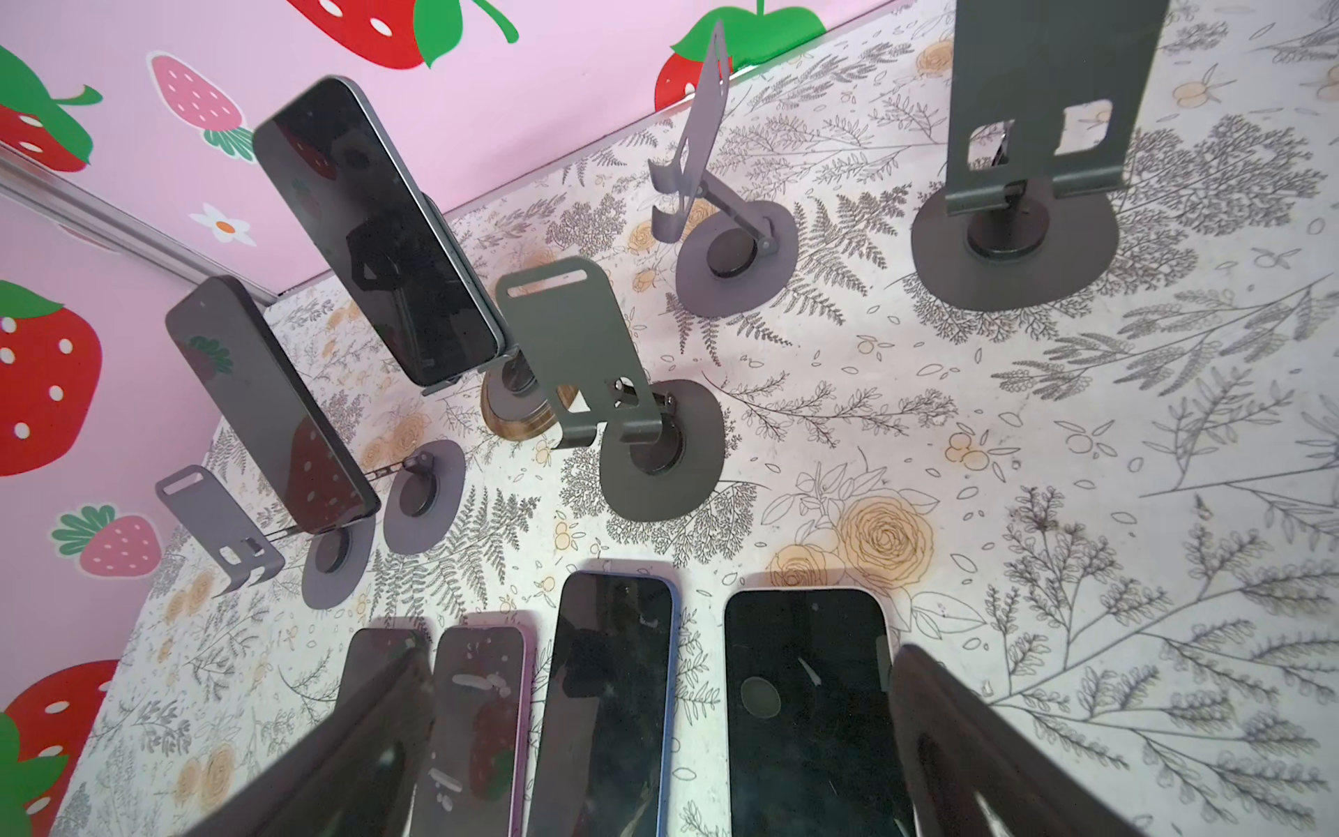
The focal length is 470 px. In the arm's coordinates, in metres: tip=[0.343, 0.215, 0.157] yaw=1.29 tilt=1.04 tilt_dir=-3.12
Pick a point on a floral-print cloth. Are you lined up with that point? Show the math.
Floral-print cloth: at (1062, 472)
Spot straight below the gripper: (799, 679)
Offset right in the picture: about 0.115 m
Offset up in the picture: about 0.069 m
Picture right, in the arm's axes = (cos(yaw), sin(yaw)) = (cos(1.29), sin(1.29)) = (0.277, 0.961)
Picture up, in the arm's axes = (-sin(yaw), cos(yaw)) = (-0.961, 0.277)
Move = offset right * picture right + offset up * picture up = 0.115 * (0.277, 0.961) + 0.069 * (-0.961, 0.277) = (-0.034, 0.130) m
Goal = tip + move = (0.343, 0.215) + (-0.034, 0.130) = (0.309, 0.345) m
Length of the move = sqrt((-0.034)^2 + 0.130^2) = 0.134 m
Lined up (within 0.02 m)? 0.134 >= 0.02, so no
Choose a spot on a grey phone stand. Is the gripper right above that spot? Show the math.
Grey phone stand: at (1015, 234)
Spot straight below the gripper: (799, 679)
Offset right in the picture: about 0.131 m
Offset up in the picture: about 0.176 m
Picture right, in the arm's axes = (cos(yaw), sin(yaw)) = (cos(1.29), sin(1.29)) = (0.277, 0.961)
Picture up, in the arm's axes = (-sin(yaw), cos(yaw)) = (-0.961, 0.277)
Move = offset right * picture right + offset up * picture up = 0.131 * (0.277, 0.961) + 0.176 * (-0.961, 0.277) = (-0.133, 0.175) m
Goal = tip + move = (0.343, 0.215) + (-0.133, 0.175) = (0.210, 0.390) m
Length of the move = sqrt((-0.133)^2 + 0.175^2) = 0.220 m
Lined up (within 0.02 m)? 0.220 >= 0.02, so no
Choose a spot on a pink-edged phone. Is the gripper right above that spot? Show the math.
Pink-edged phone: at (471, 777)
Spot straight below the gripper: (799, 679)
Offset right in the picture: about -0.178 m
Offset up in the picture: about -0.042 m
Picture right, in the arm's axes = (cos(yaw), sin(yaw)) = (cos(1.29), sin(1.29)) = (0.277, 0.961)
Picture up, in the arm's axes = (-sin(yaw), cos(yaw)) = (-0.961, 0.277)
Move = offset right * picture right + offset up * picture up = -0.178 * (0.277, 0.961) + (-0.042) * (-0.961, 0.277) = (-0.009, -0.183) m
Goal = tip + move = (0.343, 0.215) + (-0.009, -0.183) = (0.334, 0.032) m
Length of the move = sqrt((-0.009)^2 + (-0.183)^2) = 0.183 m
Lined up (within 0.02 m)? 0.183 >= 0.02, so no
